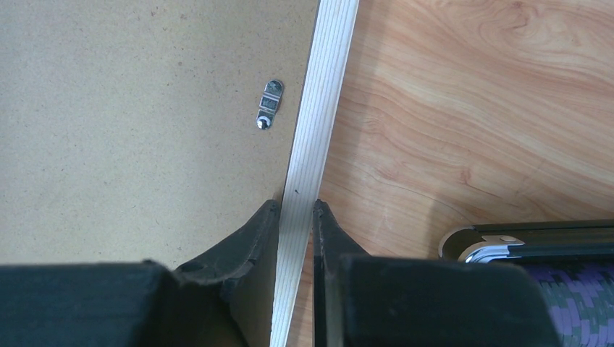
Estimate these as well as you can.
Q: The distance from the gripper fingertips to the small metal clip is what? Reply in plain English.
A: Right now, the small metal clip is 6 cm from the gripper tips.
